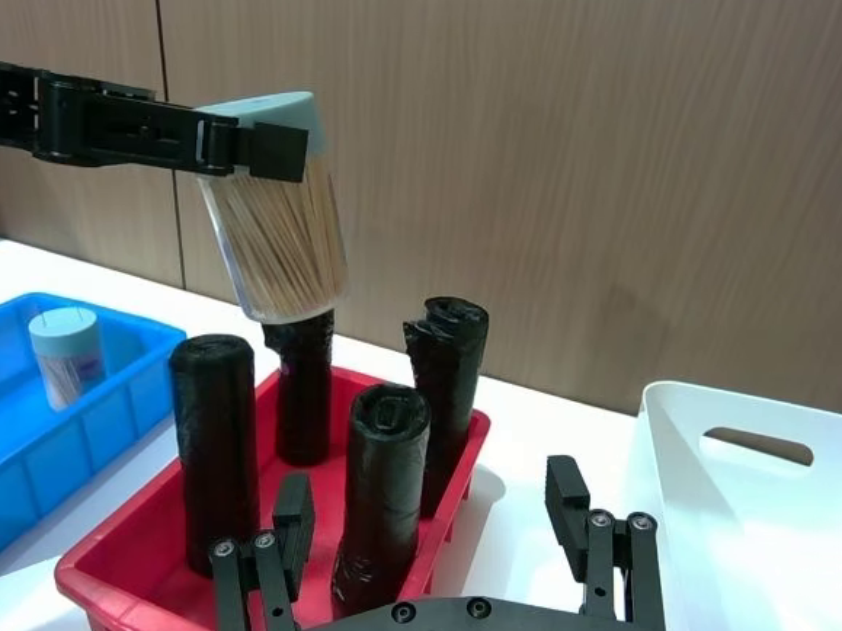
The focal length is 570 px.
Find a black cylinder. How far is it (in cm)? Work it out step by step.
Pixel: (213, 364)
Edge pixels: (180, 458), (254, 451)
Size in the image = √((254 - 180)² + (458 - 451)²) = 74 px
Actual size ≈ 4.1 cm
Distance = focal length · actual size / size in the image = 570 · 4.1 / 74 = 31.6 cm
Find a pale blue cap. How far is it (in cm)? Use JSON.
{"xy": [64, 332], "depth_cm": 46.1}
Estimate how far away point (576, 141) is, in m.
0.500
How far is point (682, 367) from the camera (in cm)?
54.5
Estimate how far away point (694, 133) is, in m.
0.466
